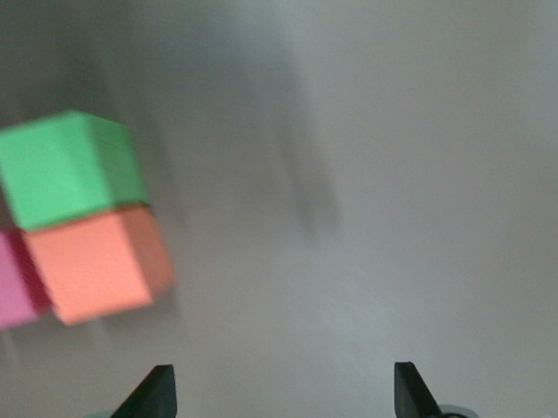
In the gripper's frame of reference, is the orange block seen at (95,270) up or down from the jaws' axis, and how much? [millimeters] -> up: 28 mm
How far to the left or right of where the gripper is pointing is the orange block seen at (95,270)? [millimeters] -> left: 122 mm
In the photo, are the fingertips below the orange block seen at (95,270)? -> yes
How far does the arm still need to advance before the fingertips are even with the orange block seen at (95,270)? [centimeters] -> about 7.2 cm
